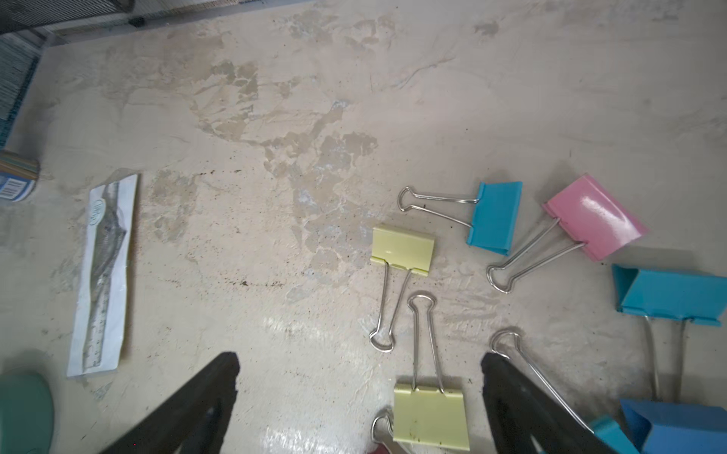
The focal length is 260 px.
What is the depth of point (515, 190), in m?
0.19
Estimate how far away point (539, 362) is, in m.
0.19
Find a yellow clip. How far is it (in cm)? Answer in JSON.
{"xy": [430, 419], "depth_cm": 18.2}
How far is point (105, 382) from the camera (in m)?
0.28
